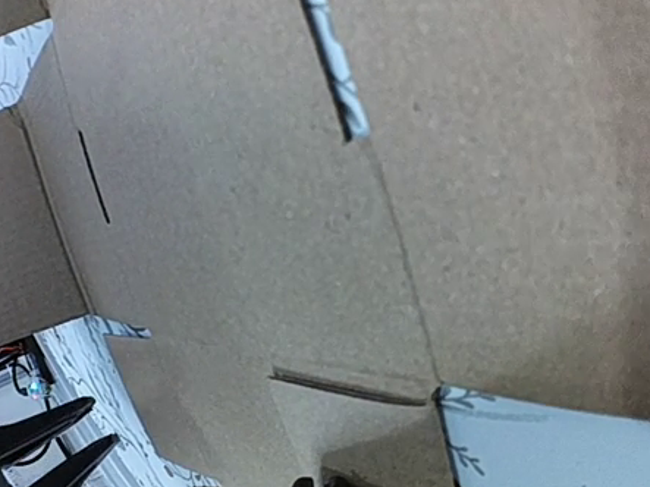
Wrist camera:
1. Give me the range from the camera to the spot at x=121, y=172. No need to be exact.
120 mm
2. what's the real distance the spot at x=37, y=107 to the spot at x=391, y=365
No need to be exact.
167 mm
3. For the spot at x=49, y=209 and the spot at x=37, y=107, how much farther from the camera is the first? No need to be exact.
26 mm
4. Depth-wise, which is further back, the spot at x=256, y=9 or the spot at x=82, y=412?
The spot at x=82, y=412
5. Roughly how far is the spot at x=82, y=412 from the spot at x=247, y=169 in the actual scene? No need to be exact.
153 mm
